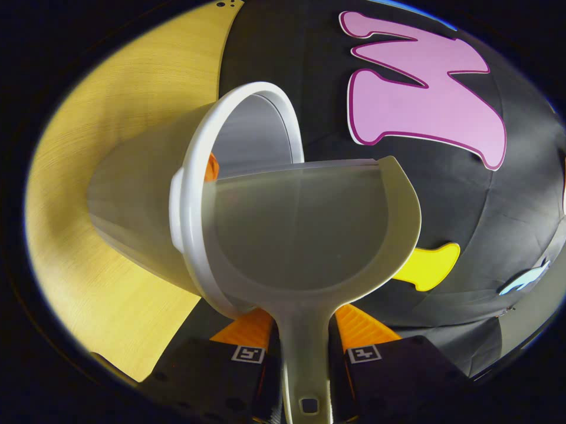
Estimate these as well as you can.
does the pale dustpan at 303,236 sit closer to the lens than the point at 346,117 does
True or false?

True

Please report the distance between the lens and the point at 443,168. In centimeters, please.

Around 22.1 centimeters

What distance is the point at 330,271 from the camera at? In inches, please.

Around 5.9 inches

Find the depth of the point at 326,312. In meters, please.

Around 0.105 meters

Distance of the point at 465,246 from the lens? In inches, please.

Around 9.5 inches

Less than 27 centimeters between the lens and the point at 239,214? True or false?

True

